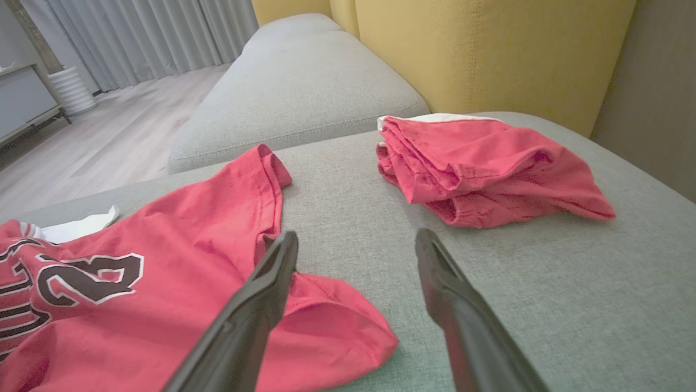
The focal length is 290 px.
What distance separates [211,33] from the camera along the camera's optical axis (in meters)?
3.206

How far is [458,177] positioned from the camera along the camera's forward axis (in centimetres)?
19.8

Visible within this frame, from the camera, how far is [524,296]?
0.178 metres

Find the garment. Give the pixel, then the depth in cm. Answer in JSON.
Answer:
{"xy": [121, 310], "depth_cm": 18.2}

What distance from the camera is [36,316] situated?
0.650ft

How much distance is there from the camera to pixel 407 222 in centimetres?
24.2

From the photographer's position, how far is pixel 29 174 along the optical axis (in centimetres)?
163.2

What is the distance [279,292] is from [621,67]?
28.08 inches

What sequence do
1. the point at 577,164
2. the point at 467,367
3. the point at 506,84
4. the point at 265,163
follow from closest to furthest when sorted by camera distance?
the point at 467,367 < the point at 577,164 < the point at 265,163 < the point at 506,84

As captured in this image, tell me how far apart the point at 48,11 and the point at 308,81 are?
387.6 cm

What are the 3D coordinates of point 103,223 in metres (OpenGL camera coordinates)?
(-0.265, -0.029, -0.312)

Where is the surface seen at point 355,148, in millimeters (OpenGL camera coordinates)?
(9, 60, -378)

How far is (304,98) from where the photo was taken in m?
0.625

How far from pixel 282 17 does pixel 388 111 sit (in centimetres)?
236.1

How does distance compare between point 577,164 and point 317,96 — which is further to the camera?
point 317,96

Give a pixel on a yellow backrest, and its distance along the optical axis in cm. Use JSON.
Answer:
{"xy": [475, 38], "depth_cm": 47.3}

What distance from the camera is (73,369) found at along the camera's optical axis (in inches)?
6.78

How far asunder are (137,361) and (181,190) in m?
0.163

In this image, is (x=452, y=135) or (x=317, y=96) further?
(x=317, y=96)
